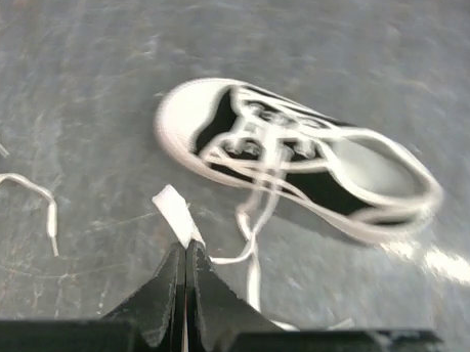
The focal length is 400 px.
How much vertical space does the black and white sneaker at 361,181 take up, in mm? roughly 87 millimetres
